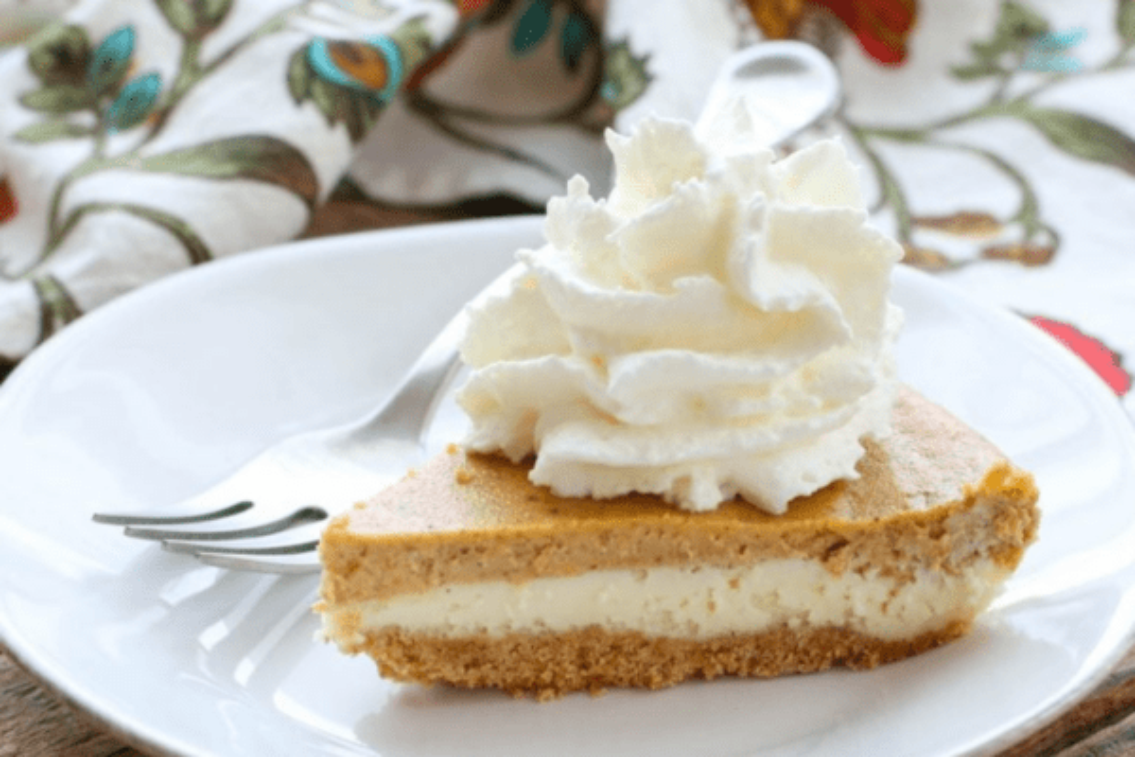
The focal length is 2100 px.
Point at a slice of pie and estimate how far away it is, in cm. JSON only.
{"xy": [676, 570], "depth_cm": 31.7}
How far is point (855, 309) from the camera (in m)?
0.321
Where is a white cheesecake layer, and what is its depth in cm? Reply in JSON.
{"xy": [681, 604], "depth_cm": 32.0}
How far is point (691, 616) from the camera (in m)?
0.321
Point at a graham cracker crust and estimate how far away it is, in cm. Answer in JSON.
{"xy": [625, 659], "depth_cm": 32.0}
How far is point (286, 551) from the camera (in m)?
0.331
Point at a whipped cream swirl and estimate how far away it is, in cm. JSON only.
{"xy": [693, 328], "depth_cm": 31.5}
